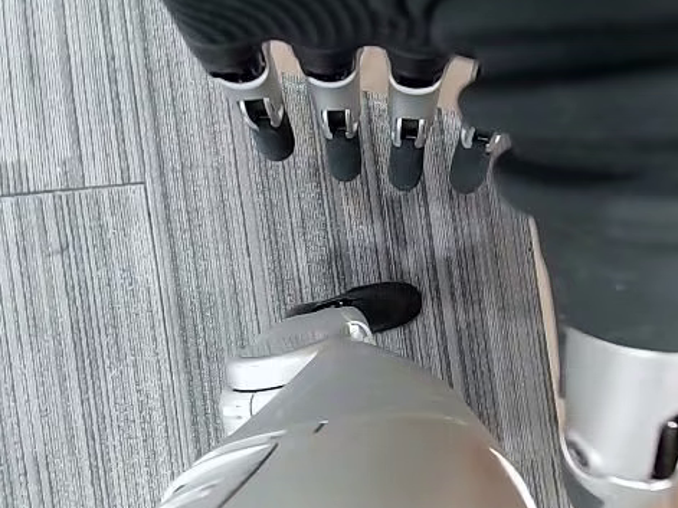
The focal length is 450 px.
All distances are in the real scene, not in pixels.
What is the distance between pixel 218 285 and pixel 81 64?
33.7cm

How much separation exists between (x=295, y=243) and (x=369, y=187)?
0.415 ft

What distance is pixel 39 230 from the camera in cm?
61.6

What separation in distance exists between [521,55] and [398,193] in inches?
22.52

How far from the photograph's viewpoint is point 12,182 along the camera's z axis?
2.040 feet

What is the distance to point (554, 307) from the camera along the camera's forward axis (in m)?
0.082

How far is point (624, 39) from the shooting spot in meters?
0.049

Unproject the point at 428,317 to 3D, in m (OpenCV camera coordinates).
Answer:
(0.124, 0.088, 0.610)

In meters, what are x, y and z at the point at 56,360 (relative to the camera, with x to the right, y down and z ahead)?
(-0.361, 0.139, 0.601)

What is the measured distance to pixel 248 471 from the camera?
12.6cm

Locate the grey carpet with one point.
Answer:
[32,279]

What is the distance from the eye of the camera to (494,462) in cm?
13.0

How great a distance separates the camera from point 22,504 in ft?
1.909

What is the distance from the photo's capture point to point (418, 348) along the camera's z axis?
0.605 meters

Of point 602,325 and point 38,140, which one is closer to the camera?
point 602,325

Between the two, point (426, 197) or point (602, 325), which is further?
point (426, 197)

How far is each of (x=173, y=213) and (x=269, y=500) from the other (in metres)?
0.558
